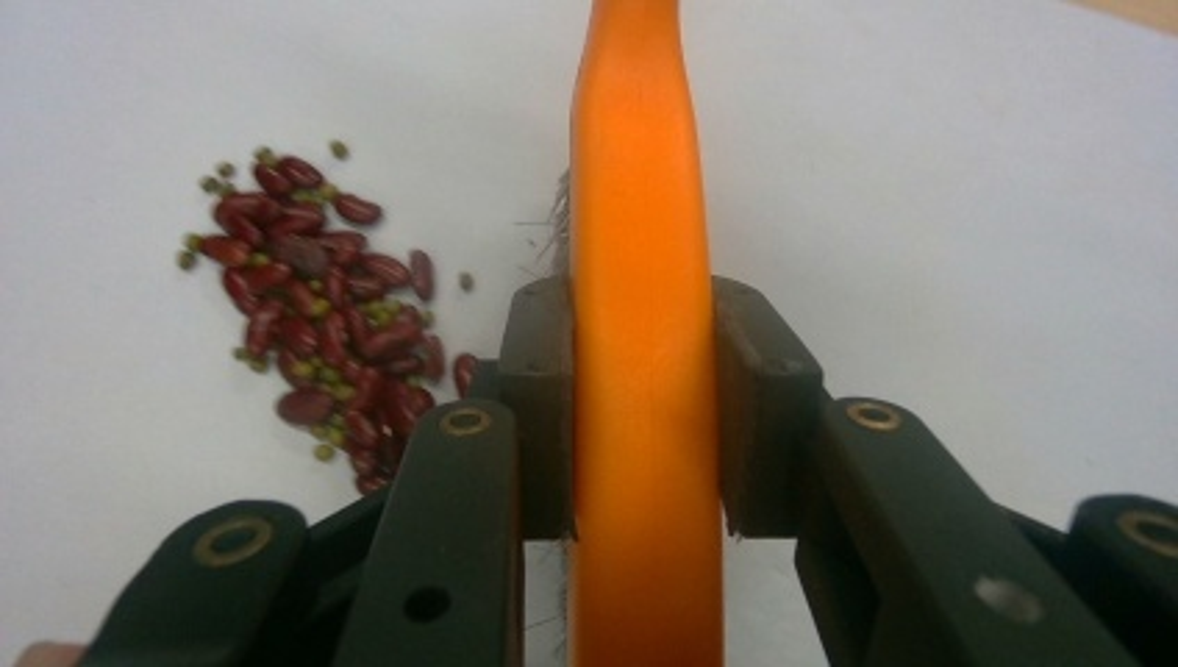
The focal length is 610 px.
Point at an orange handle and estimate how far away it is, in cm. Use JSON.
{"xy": [643, 576], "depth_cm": 7.8}
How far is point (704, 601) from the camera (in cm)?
8.0
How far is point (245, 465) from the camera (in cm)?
15.5
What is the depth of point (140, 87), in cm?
18.8
